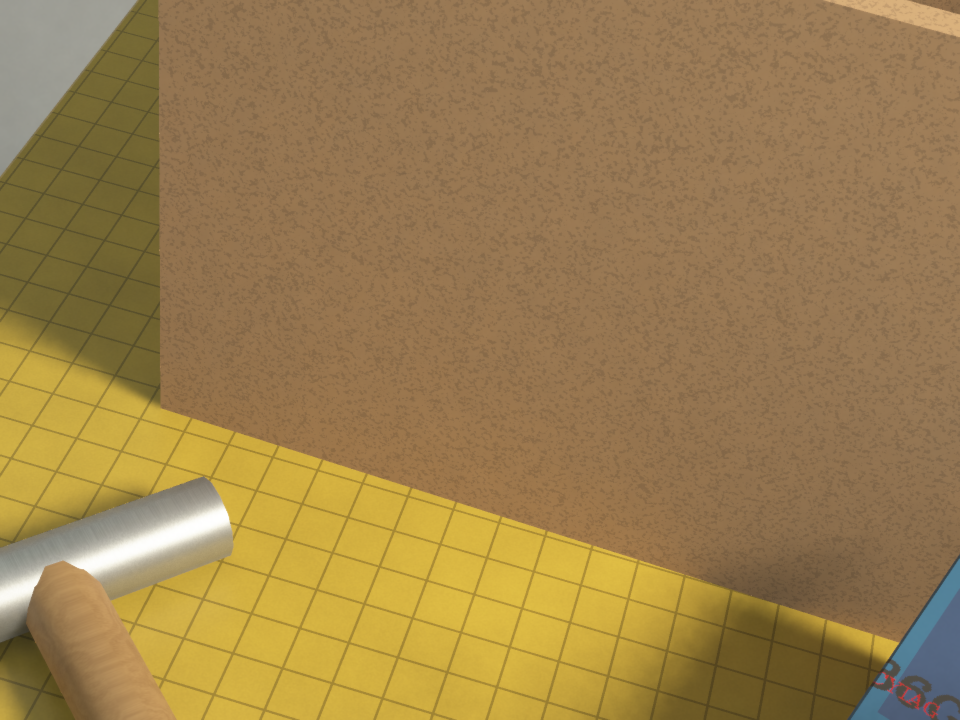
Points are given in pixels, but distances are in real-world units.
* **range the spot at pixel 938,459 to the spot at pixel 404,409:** 0.168 m.
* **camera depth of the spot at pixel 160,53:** 0.500 m.
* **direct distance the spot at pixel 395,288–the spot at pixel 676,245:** 0.092 m.
